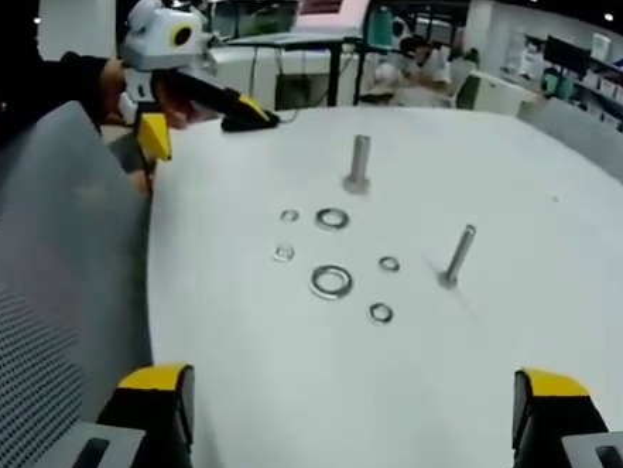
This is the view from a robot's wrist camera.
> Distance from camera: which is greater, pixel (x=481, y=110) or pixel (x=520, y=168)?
Pixel (x=481, y=110)
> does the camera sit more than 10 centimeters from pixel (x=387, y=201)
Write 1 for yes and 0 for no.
1
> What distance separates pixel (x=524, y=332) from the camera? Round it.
19 centimeters
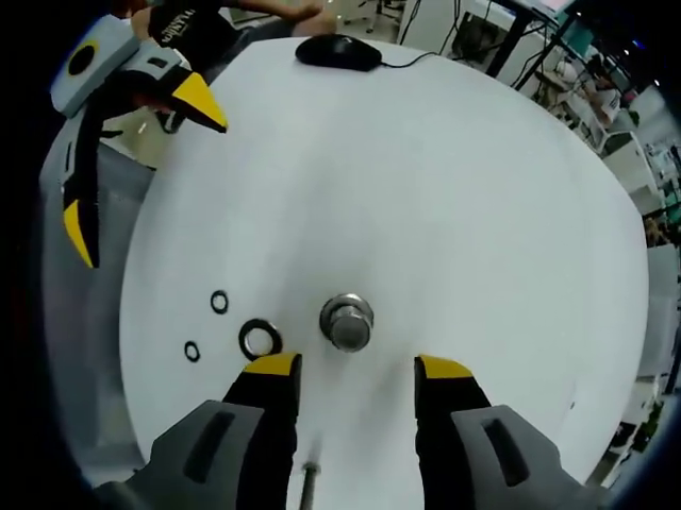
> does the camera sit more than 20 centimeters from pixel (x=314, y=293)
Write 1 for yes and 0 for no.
0
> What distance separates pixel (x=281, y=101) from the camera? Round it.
19 centimeters
